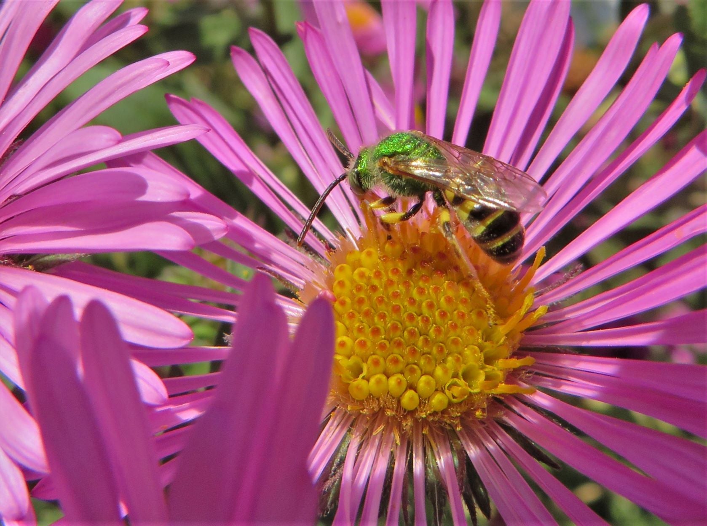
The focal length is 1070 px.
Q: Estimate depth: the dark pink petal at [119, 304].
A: Somewhere near 45 mm.
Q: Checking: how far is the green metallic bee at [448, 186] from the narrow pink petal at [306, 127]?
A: The distance is about 10 mm.
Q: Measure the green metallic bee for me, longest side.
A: 11 mm.
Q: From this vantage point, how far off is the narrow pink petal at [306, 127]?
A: Somewhere near 58 mm.
